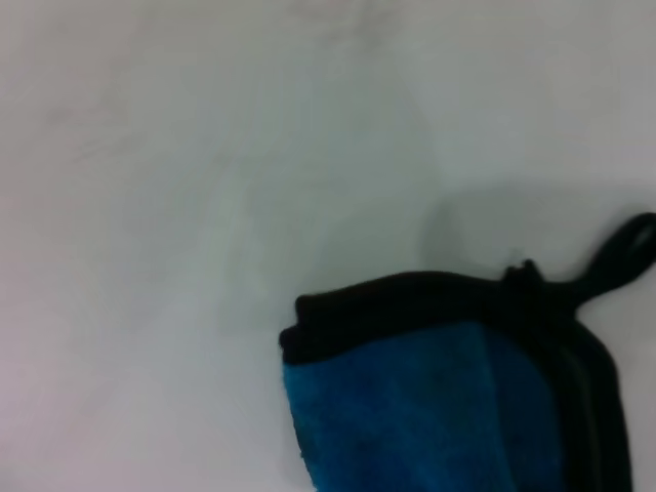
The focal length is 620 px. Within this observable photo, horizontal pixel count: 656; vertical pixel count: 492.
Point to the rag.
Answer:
[431,410]

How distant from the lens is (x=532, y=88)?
0.192 metres

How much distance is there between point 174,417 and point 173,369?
0.043 ft

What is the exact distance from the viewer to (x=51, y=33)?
17.7 cm

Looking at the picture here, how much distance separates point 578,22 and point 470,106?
0.045m

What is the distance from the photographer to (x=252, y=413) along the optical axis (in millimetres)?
175

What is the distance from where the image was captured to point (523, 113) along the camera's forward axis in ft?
0.627

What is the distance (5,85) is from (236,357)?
0.099 metres

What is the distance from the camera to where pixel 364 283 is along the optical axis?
18.2cm

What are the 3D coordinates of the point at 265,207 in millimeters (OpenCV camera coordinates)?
(-20, -12, 180)

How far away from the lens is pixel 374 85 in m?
0.187

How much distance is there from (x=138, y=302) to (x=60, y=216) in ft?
0.105

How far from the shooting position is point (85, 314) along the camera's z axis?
6.77 inches

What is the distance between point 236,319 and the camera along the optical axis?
6.96 inches

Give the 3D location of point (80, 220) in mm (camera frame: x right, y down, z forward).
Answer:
(-71, -7, 174)
